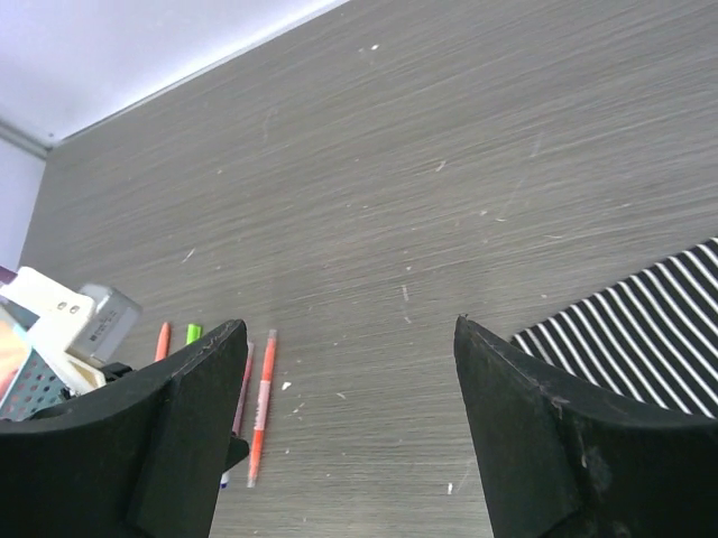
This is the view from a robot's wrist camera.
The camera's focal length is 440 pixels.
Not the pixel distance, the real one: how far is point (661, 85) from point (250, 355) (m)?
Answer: About 0.464 meters.
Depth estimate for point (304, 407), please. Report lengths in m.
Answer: About 0.429 meters.
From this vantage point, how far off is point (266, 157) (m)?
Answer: About 0.570 meters.
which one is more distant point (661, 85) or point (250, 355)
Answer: Point (250, 355).
